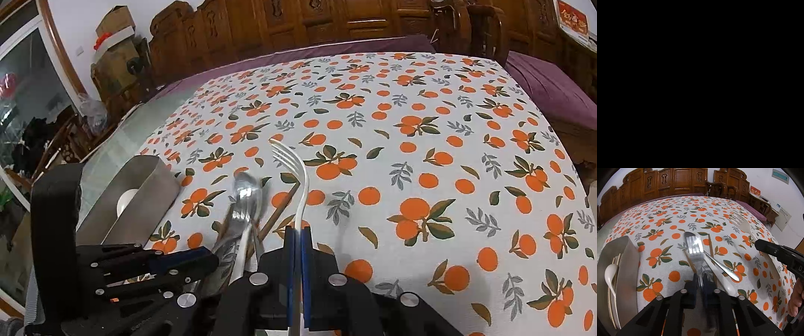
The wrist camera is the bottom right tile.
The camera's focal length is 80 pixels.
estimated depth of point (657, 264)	139mm
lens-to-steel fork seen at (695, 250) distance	154mm
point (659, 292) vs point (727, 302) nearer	point (727, 302)
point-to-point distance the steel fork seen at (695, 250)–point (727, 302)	112mm
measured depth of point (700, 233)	198mm
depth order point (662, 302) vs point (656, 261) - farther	point (656, 261)
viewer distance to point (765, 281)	138mm
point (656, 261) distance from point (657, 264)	9mm
